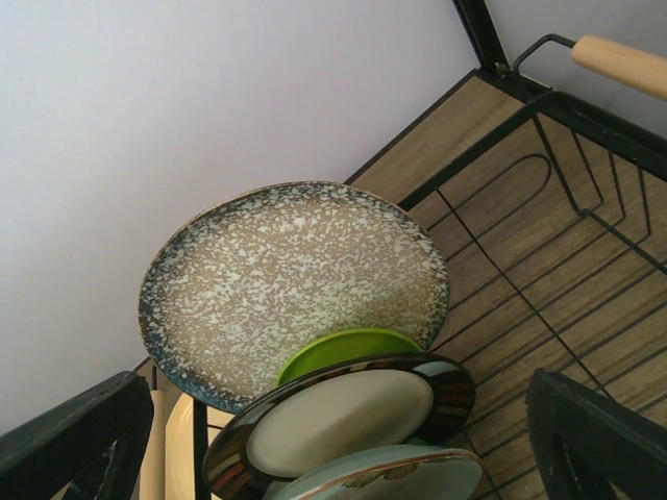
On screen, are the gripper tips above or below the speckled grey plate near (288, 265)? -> Below.
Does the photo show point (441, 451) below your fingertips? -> Yes.
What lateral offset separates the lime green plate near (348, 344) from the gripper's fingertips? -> Right 11 mm.
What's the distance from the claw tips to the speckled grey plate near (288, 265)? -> 253 mm.
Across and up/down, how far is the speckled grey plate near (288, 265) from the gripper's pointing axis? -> Left 41 mm / down 86 mm.
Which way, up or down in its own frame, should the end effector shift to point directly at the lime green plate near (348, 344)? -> Down.
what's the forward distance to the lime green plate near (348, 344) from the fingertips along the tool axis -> 217 mm.
